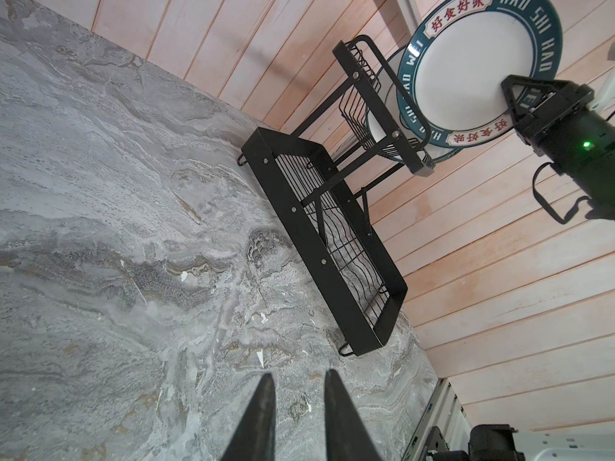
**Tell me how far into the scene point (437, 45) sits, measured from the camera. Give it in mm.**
411 mm

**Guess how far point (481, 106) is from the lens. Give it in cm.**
40.4 cm

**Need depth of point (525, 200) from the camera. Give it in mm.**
664 mm

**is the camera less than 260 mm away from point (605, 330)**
no

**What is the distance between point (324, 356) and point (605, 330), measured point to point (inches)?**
25.7 in

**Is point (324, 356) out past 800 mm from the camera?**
no

